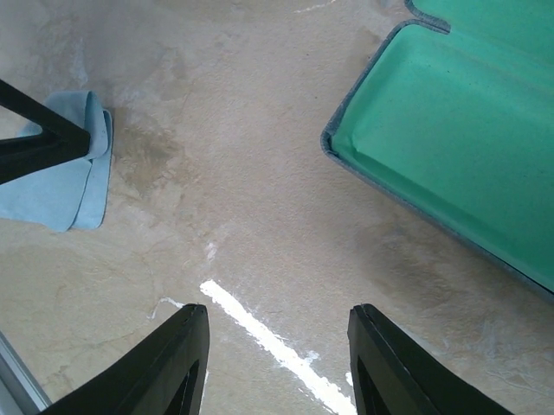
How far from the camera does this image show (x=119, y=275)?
202 mm

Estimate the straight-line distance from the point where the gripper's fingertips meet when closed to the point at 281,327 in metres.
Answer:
0.07

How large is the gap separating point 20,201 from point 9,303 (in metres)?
0.07

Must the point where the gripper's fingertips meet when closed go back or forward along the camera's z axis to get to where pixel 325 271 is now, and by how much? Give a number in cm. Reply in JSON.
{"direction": "forward", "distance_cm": 6.3}

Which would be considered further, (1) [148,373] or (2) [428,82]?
(2) [428,82]

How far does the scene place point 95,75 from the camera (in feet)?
0.73

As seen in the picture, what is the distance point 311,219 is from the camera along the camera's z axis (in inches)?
6.43

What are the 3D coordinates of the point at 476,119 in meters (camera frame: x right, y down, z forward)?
(0.083, -0.036, 0.139)

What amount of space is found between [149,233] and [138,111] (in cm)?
7.6

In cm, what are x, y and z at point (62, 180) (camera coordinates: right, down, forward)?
(-14.1, -1.7, 22.1)

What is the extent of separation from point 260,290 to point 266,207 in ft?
0.14

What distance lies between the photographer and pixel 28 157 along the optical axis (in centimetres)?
17.4

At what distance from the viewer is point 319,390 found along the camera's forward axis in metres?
0.15

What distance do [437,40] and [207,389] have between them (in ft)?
0.64

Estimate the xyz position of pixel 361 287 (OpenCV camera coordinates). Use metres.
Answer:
(0.038, 0.037, 0.152)

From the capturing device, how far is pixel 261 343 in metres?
0.17

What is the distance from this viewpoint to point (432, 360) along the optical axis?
63 millimetres

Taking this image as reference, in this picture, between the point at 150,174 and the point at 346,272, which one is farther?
the point at 150,174

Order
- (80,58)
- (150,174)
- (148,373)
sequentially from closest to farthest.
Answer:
(148,373)
(150,174)
(80,58)

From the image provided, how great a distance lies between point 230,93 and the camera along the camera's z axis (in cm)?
18.5

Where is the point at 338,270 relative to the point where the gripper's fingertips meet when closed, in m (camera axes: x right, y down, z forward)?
(0.028, -0.003, 0.061)

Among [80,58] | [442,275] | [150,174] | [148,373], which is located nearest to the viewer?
[148,373]

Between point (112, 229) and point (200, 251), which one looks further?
point (112, 229)

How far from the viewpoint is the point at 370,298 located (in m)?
0.15

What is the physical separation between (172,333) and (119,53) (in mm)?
207

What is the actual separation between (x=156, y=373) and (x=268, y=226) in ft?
0.36

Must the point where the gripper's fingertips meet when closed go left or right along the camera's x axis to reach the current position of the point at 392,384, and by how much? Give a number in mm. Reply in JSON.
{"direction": "right", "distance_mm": 22}
